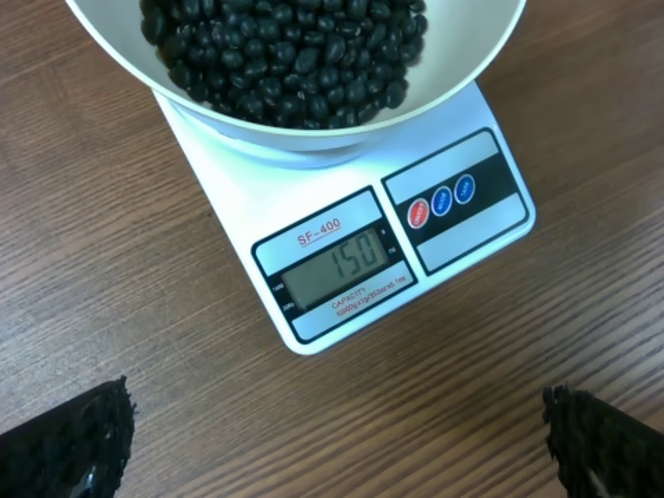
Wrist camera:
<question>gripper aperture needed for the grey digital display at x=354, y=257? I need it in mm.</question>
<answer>20mm</answer>
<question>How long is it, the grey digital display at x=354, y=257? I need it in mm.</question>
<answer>52mm</answer>
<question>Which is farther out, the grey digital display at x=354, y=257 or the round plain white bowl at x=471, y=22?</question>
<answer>the grey digital display</answer>
